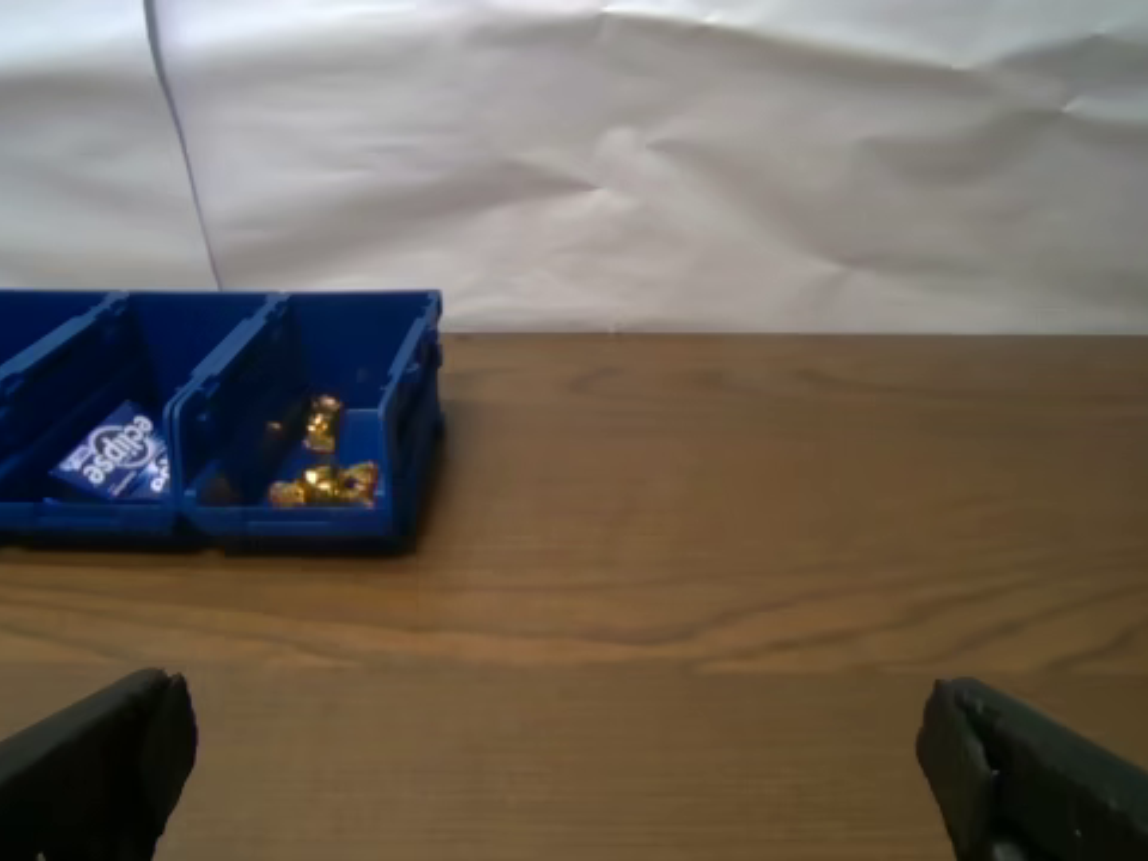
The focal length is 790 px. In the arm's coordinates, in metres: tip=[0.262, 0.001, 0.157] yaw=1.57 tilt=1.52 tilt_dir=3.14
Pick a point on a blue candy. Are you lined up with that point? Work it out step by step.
Blue candy: at (108, 448)
Where the gripper would land if lowered vertically: below the picture
Offset right in the picture ≈ -0.249 m
Offset up in the picture ≈ 0.279 m
Picture right, in the arm's axes = (cos(yaw), sin(yaw)) = (cos(1.57), sin(1.57)) = (0.001, 1.000)
Picture up, in the arm's axes = (-sin(yaw), cos(yaw)) = (-1.000, 0.001)
Move = offset right × picture right + offset up × picture up = -0.249 × (0.001, 1.000) + 0.279 × (-1.000, 0.001) = (-0.279, -0.249) m
New position = tip + move = (0.262, 0.001) + (-0.279, -0.249) = (-0.017, -0.248) m
Distance to move = √((-0.279)² + (-0.249)²) = 0.374 m
Lined up (within 0.02 m)? 0.374 ≥ 0.02, so no
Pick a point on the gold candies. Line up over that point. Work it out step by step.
Gold candies: at (324, 477)
Where the gripper would land if lowered vertically: below the picture
Offset right in the picture ≈ -0.135 m
Offset up in the picture ≈ 0.275 m
Picture right, in the arm's axes = (cos(yaw), sin(yaw)) = (cos(1.57), sin(1.57)) = (0.001, 1.000)
Picture up, in the arm's axes = (-sin(yaw), cos(yaw)) = (-1.000, 0.001)
Move = offset right × picture right + offset up × picture up = -0.135 × (0.001, 1.000) + 0.275 × (-1.000, 0.001) = (-0.275, -0.135) m
New position = tip + move = (0.262, 0.001) + (-0.275, -0.135) = (-0.013, -0.134) m
Distance to move = √((-0.275)² + (-0.135)²) = 0.306 m
Lined up before moving (within 0.02 m)? 0.306 ≥ 0.02, so no
